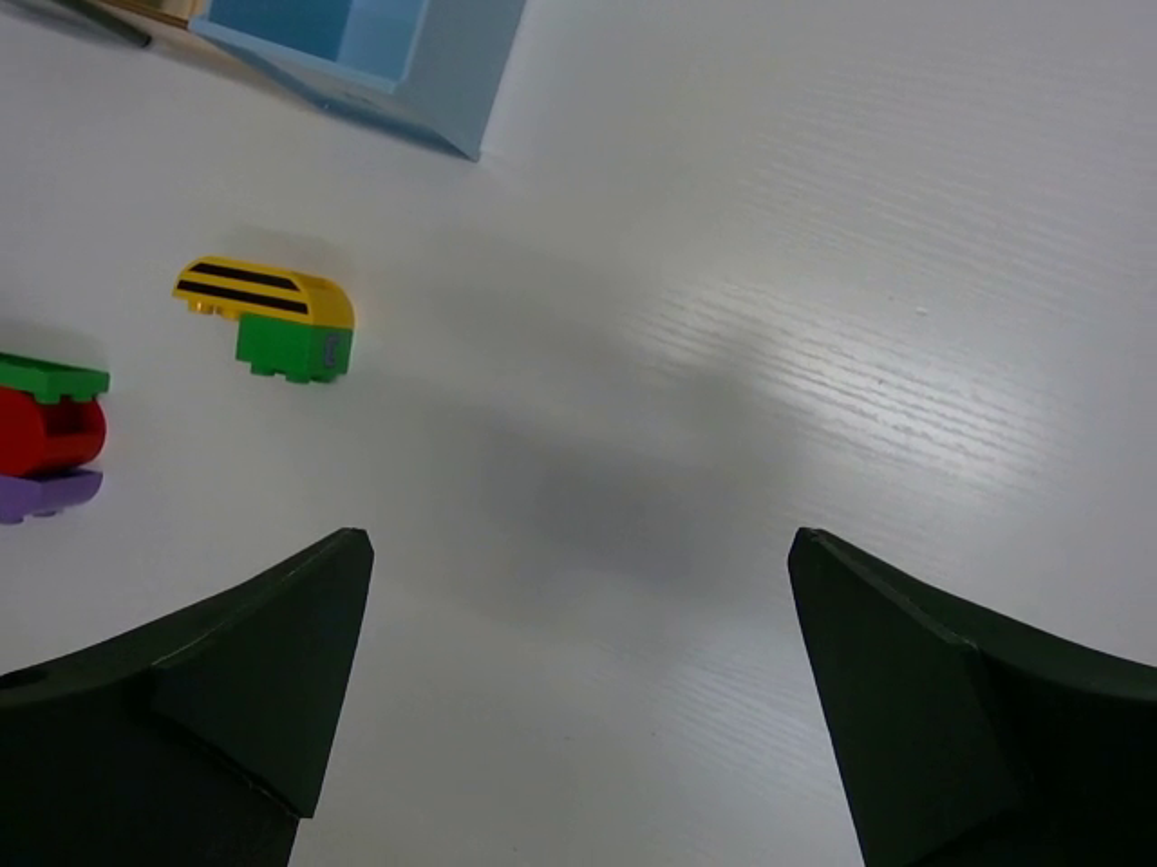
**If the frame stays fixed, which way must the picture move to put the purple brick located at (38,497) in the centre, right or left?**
Right.

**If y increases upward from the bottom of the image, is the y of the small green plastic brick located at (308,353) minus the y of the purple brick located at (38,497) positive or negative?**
Positive.

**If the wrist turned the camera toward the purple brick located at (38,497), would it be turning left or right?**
Left.

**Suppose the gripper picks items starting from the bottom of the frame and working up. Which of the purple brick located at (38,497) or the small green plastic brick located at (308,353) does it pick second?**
The small green plastic brick.

